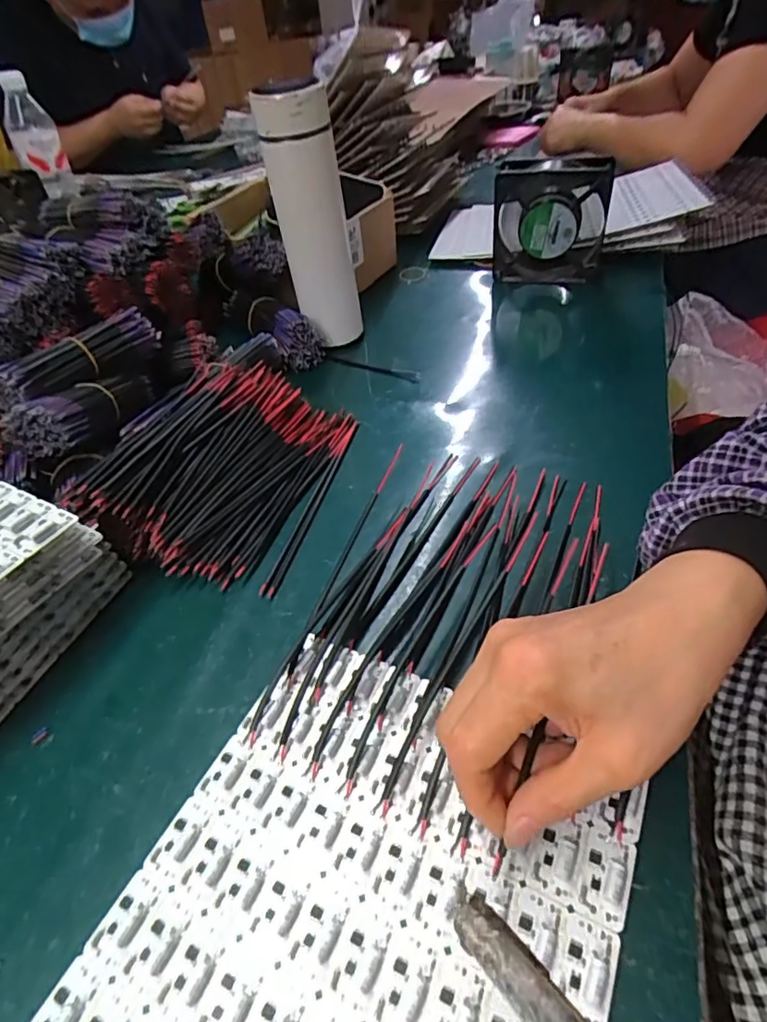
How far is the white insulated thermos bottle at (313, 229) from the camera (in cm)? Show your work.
Endpoints: (284, 83), (334, 347)
True span ≈ 26.4 cm
Apparent span = √((334 − 284)² + (347 − 83)²) = 269 px
Focal length ≈ 550 px
Distance from the camera = focal length × true span ÷ apparent span = 550 × 26.4 ÷ 269 = 54.0 cm
